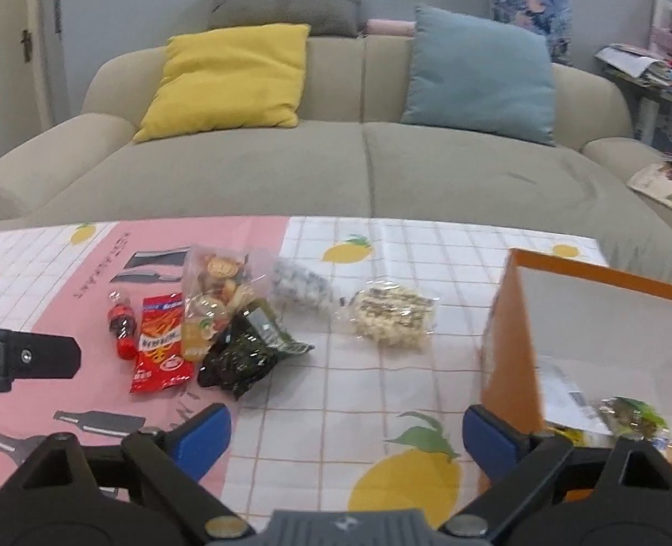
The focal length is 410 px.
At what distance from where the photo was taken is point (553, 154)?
92.5cm

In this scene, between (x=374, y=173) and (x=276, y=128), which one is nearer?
(x=374, y=173)

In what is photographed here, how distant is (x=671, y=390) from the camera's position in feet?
1.052

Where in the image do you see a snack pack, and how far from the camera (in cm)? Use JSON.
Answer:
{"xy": [627, 417], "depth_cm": 26.8}

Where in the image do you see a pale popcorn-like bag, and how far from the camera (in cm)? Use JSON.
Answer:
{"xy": [394, 319], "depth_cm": 38.7}

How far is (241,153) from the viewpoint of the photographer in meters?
0.830

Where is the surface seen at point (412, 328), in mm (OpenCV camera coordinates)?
(72, 52, 377)

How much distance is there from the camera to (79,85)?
1311mm

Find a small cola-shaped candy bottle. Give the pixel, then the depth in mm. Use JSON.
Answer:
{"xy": [121, 329], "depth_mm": 368}

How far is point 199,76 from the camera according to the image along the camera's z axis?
101.1cm

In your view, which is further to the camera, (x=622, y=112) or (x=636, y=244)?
(x=622, y=112)

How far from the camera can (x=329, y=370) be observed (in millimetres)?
360

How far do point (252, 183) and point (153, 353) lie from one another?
432mm

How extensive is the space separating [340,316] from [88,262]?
0.379 meters

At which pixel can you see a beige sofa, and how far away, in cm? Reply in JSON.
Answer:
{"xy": [355, 163], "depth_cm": 82.8}

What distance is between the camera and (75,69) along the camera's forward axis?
1275 millimetres

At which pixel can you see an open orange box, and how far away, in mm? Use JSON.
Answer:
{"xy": [513, 349], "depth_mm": 263}

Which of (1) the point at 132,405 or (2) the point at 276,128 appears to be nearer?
(1) the point at 132,405

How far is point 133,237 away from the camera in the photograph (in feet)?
1.876

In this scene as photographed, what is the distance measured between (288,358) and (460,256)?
0.284 meters

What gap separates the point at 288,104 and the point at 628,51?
1.267 metres

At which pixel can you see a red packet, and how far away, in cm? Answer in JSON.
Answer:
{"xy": [162, 349], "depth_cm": 36.2}

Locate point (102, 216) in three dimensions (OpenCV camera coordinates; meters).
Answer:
(-0.419, -0.110, 0.646)
